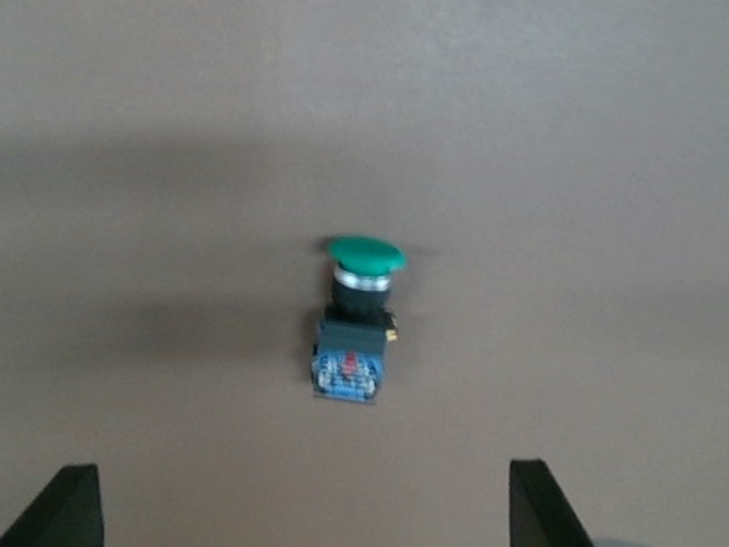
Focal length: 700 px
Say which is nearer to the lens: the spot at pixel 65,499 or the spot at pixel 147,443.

spot at pixel 65,499

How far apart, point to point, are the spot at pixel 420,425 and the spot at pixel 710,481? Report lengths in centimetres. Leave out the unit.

16.9

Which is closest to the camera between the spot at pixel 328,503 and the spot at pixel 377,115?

spot at pixel 377,115

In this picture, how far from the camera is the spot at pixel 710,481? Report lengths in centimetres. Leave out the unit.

40.2

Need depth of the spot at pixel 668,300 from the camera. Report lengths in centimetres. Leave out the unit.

37.4

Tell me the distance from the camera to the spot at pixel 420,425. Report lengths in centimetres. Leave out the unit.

38.6

